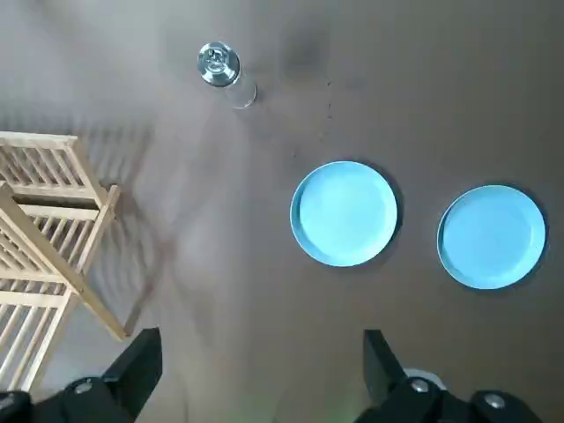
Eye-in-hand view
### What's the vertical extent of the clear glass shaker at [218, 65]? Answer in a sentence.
The clear glass shaker at [218, 65] stands 17.2 cm high.

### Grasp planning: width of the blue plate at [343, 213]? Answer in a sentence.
Measured across, the blue plate at [343, 213] comes to 18.4 cm.

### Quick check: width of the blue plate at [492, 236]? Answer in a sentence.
Measured across, the blue plate at [492, 236] comes to 18.2 cm.

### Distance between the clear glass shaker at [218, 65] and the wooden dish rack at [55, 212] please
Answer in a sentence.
In the real scene, the clear glass shaker at [218, 65] and the wooden dish rack at [55, 212] are separated by 40.2 cm, point to point.

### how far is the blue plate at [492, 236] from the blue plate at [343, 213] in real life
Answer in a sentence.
The blue plate at [343, 213] and the blue plate at [492, 236] sit about 26.8 cm from each other.

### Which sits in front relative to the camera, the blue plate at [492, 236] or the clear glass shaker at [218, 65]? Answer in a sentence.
Depth-wise, of the blue plate at [492, 236] and the clear glass shaker at [218, 65], the nearer is the clear glass shaker.

